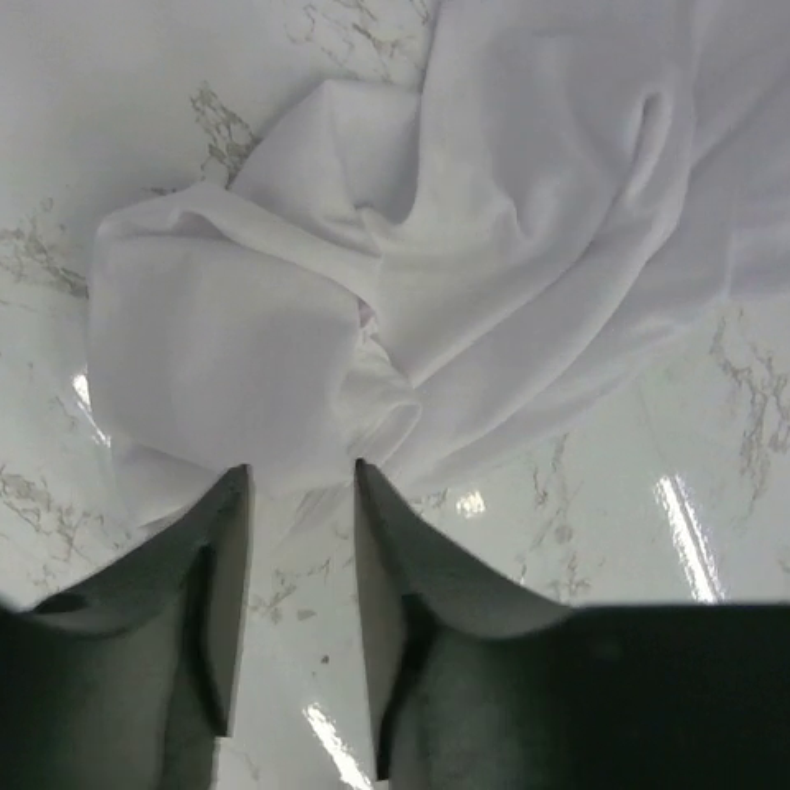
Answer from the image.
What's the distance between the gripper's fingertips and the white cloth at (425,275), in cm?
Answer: about 21.8cm
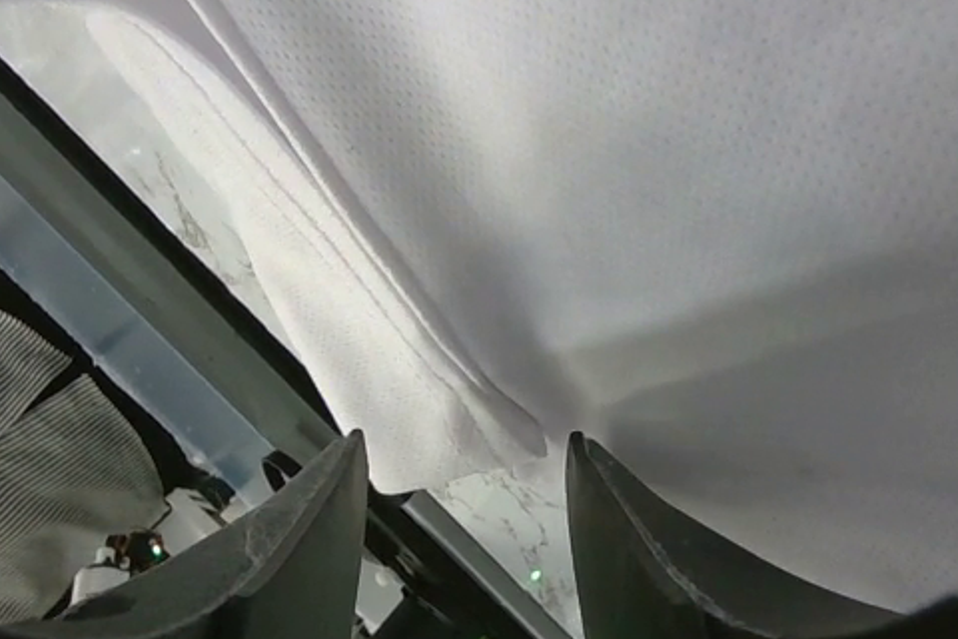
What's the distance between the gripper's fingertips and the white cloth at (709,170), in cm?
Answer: about 7.9cm
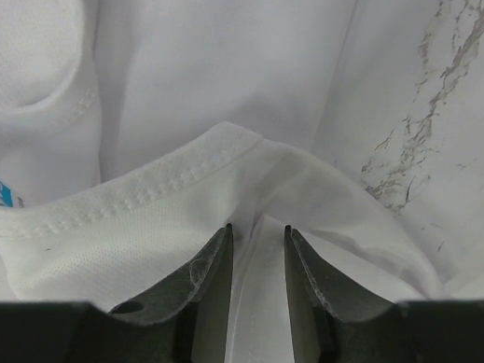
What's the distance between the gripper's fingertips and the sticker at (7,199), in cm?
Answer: about 9.6cm
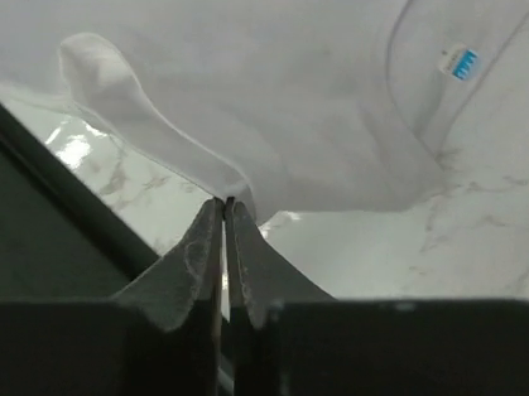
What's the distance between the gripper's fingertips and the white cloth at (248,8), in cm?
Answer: about 26.9cm
